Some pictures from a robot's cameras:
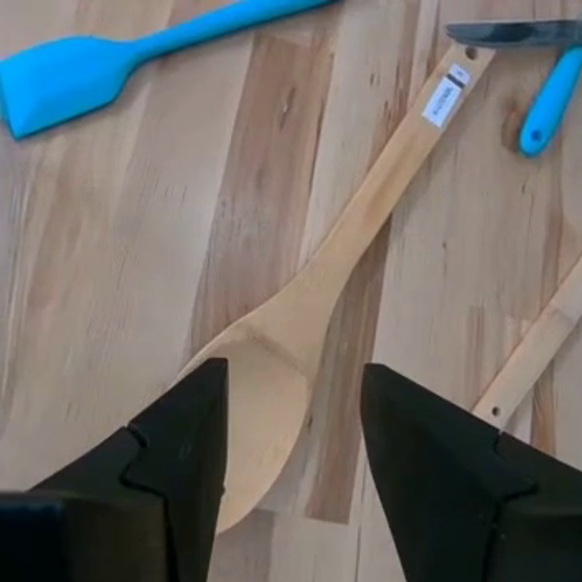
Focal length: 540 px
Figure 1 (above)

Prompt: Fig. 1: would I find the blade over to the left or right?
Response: right

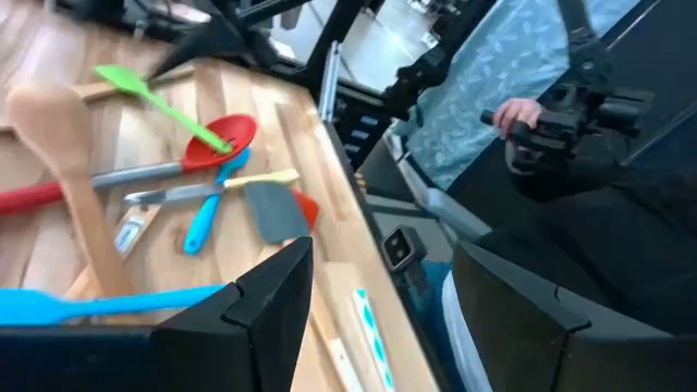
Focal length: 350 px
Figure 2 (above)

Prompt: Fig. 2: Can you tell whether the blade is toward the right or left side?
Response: left

